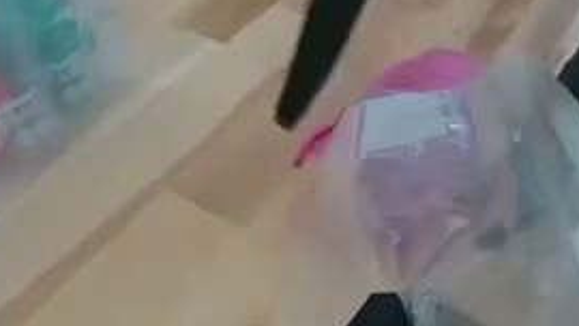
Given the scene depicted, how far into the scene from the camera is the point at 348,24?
12.4cm

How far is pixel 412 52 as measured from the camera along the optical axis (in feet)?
1.324

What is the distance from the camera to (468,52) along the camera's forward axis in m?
0.405

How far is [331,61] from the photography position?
124 millimetres

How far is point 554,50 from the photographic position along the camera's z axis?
1.354ft

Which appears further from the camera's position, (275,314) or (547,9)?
(547,9)

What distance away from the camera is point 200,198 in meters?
0.311

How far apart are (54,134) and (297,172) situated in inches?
4.45

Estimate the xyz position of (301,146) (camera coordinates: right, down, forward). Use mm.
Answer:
(6, -7, 338)

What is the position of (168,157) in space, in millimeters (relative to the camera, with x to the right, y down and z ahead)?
(-56, -2, 330)

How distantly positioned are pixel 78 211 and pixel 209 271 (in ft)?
0.219

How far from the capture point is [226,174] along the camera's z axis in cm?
32.3

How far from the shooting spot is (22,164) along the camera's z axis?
1.032 ft

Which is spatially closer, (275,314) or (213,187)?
(275,314)

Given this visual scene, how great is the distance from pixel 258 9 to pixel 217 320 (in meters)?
0.227

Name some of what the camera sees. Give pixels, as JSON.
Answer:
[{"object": "roll", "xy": [421, 106]}]

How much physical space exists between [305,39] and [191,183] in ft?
0.661
